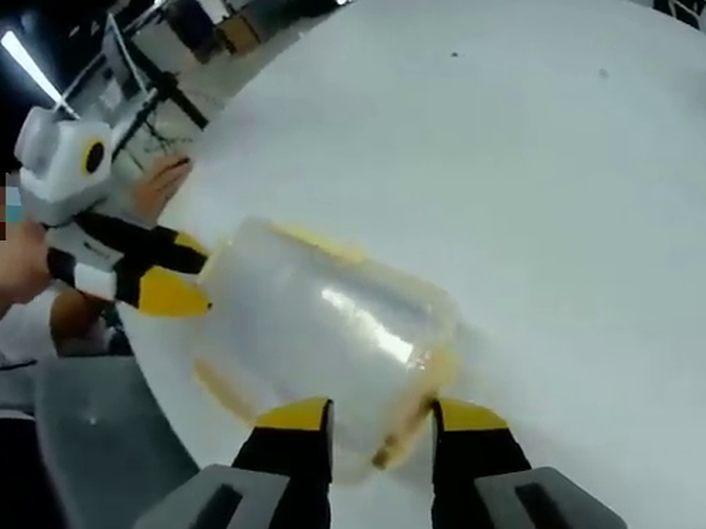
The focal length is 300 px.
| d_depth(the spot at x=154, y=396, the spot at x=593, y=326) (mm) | 140 |
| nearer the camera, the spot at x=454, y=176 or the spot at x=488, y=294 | spot at x=488, y=294 |
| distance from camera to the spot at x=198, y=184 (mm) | 443 |
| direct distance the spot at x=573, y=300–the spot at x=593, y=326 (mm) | 24 |
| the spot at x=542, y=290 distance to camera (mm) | 175 |
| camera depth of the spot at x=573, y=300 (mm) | 162 |
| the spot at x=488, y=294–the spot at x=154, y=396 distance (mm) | 386 |
